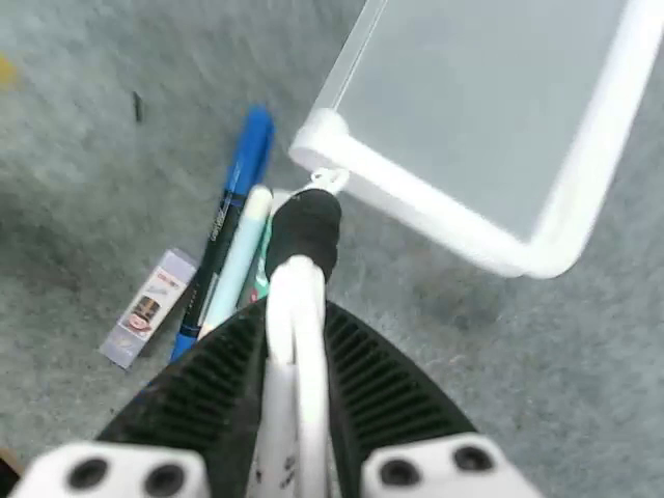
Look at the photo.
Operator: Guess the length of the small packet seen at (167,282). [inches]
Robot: 2.3
